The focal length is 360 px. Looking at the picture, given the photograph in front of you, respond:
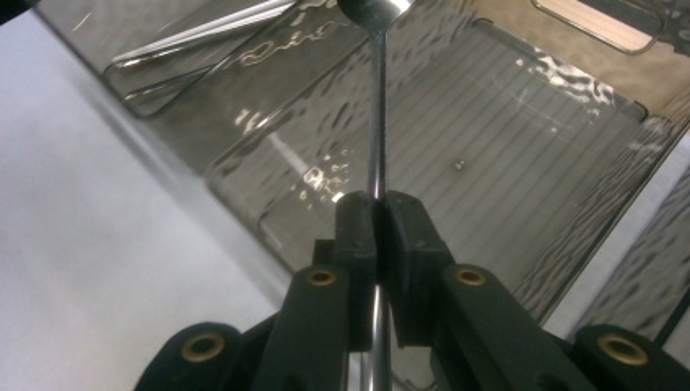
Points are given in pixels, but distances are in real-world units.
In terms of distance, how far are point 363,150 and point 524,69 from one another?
0.475 feet

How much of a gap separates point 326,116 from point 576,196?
0.181m

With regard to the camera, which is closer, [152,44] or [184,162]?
[184,162]

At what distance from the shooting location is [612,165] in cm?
23.8

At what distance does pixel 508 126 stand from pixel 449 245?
10.2 centimetres

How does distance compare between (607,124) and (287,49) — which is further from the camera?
(287,49)

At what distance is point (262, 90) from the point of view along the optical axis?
0.282 meters

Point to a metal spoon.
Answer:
[375, 98]

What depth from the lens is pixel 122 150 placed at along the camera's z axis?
0.271 m

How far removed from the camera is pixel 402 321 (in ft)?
0.241

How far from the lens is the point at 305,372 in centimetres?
4.7

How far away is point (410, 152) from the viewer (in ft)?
0.829

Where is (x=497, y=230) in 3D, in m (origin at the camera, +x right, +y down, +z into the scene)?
(0.098, 0.022, 0.227)

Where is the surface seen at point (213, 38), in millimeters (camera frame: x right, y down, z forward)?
(-113, -136, 305)

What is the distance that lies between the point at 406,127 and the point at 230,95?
0.142 m

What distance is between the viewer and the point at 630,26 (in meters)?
0.227

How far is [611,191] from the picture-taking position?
8.63 inches

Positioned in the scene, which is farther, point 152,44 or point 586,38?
point 152,44
